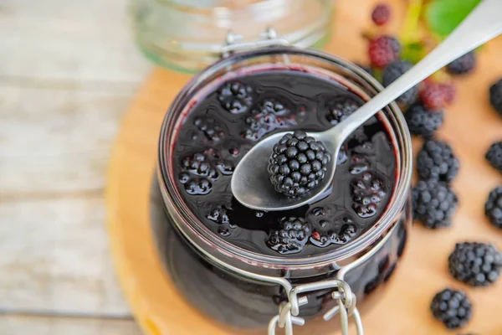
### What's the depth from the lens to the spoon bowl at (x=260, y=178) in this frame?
31.6cm

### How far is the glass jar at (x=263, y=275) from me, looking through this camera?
29.8cm

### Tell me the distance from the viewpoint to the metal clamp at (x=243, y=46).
34.9cm

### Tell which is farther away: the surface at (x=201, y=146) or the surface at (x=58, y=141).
the surface at (x=58, y=141)

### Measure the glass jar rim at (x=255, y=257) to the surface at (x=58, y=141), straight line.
19.8cm

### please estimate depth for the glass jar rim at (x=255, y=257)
28.8cm

